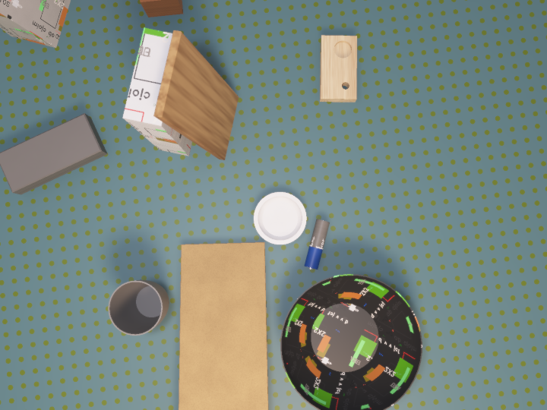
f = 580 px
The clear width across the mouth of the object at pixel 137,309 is 1.8 in.
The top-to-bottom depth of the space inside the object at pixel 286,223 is 0.3 in.
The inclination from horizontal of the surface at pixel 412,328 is 67 deg.
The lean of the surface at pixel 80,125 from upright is 90 deg.
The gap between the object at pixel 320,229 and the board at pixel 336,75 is 4.9 in.
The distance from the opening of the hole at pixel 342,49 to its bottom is 0.2 in.
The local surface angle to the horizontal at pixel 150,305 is 0 deg.
